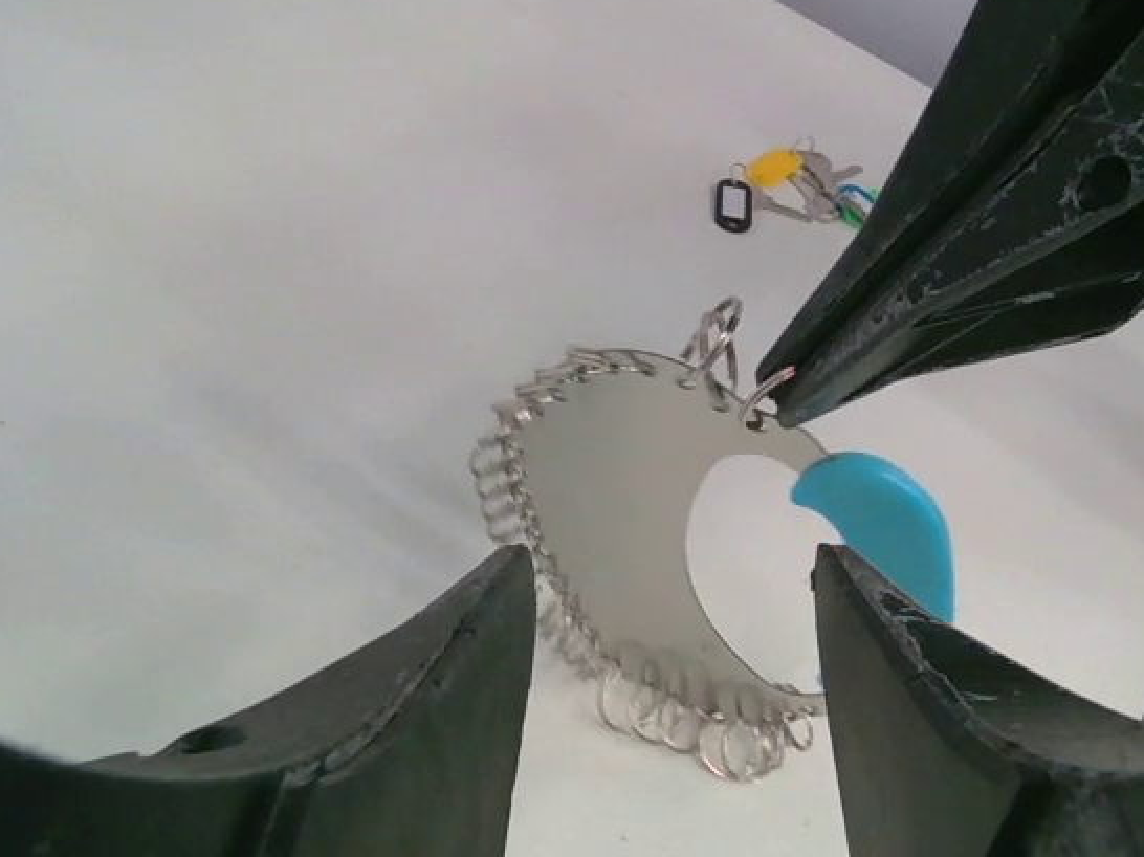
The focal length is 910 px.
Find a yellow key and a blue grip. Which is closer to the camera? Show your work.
Yellow key: at (780, 162), depth ≈ 58.5 cm
Blue grip: at (853, 487), depth ≈ 21.3 cm
Comparison: 21.3 < 58.5
Answer: blue grip
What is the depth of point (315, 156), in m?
0.478
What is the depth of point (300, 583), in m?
0.321
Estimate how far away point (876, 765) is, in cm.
10.2
